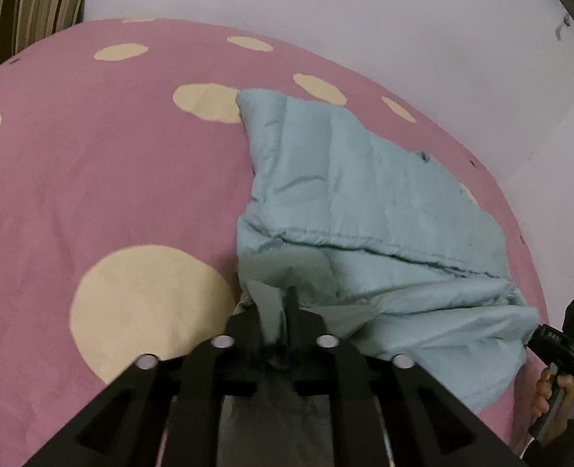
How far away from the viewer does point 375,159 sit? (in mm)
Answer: 242 millimetres
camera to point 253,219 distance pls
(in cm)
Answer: 15.8 centimetres
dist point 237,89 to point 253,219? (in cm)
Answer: 23.1 centimetres
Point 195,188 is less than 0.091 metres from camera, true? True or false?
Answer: false
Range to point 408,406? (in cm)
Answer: 4.7 centimetres
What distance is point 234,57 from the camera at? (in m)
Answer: 0.354 metres
